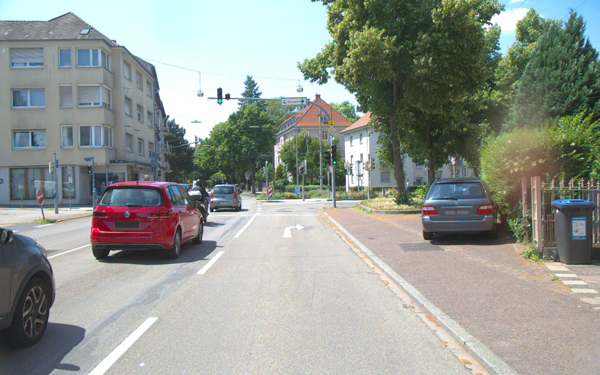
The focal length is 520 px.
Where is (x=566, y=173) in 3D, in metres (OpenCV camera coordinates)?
(5.82, -0.29, 11.24)

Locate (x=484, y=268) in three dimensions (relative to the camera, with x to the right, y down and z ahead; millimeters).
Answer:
(3149, 1315, 8792)

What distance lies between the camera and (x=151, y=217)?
1029cm

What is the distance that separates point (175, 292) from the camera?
24.7 feet

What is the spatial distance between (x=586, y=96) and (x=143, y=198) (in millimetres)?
12372

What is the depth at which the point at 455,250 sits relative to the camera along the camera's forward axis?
432 inches

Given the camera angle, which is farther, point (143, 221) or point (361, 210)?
point (361, 210)

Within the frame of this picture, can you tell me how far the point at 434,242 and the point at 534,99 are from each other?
6351 millimetres

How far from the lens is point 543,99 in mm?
15478

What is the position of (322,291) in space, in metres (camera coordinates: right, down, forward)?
(0.33, 1.46, 7.62)

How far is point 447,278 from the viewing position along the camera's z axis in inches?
317

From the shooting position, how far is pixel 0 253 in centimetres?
452

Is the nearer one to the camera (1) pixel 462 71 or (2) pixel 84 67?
(1) pixel 462 71

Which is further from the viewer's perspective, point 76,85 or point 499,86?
point 76,85

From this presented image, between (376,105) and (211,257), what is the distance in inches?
581

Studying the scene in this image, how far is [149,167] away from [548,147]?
39.6 metres

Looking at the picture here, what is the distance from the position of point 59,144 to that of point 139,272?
34163 mm

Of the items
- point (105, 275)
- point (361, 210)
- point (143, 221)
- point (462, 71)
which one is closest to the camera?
point (105, 275)

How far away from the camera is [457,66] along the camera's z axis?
2211 cm

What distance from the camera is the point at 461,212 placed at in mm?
11995

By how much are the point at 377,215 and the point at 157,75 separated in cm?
4410

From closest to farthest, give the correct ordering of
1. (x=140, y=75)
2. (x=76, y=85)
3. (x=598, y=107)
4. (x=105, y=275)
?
(x=105, y=275) < (x=598, y=107) < (x=76, y=85) < (x=140, y=75)

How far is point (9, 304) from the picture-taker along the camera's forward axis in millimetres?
4541
